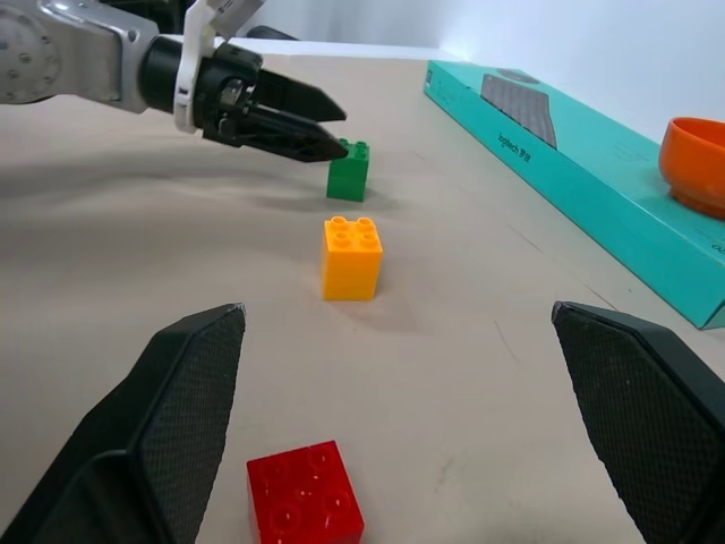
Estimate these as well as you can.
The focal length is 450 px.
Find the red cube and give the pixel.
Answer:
(304, 498)
